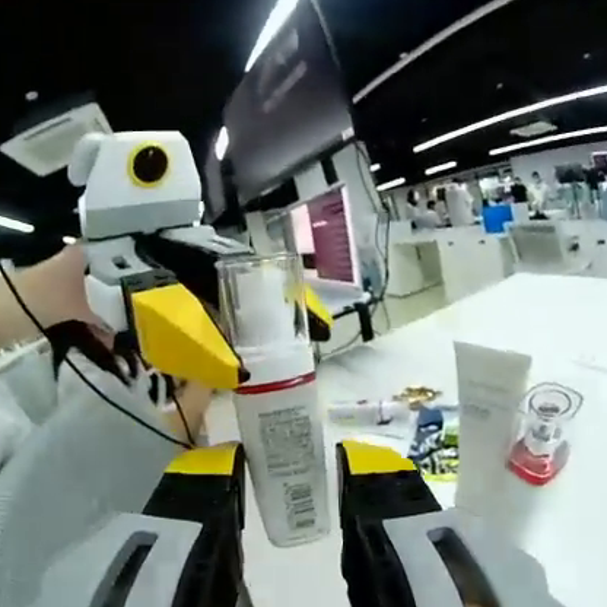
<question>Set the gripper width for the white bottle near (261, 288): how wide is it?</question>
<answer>approximately 2.7 cm</answer>
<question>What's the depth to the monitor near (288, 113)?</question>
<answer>approximately 58.0 cm</answer>
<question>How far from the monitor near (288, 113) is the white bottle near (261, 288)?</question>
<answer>approximately 64.4 cm</answer>
